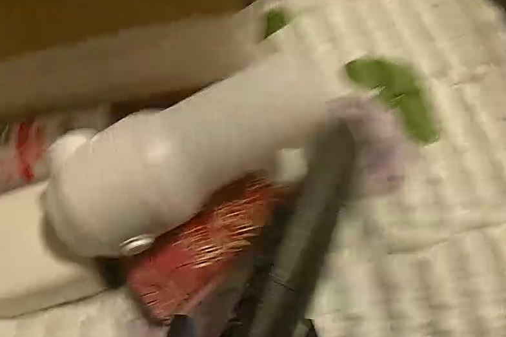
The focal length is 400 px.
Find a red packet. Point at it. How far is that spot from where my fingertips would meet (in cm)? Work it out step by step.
Where the fingertips would meet: at (244, 334), depth ≈ 12.9 cm
Red packet: at (190, 255), depth ≈ 15.6 cm
Ahead = object depth − fingertip depth = 15.6 − 12.9 = 2.7 cm
Right of the fingertips ≈ -2.1 cm
Down from the fingertips ≈ -2.4 cm
Straight-line distance = √(ahead² + right² + down²) = √(2.7² + (-2.1)² + (-2.4)²) = 4.2 cm
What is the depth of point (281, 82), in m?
0.13
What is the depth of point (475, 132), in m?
0.15
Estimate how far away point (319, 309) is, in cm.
14.6
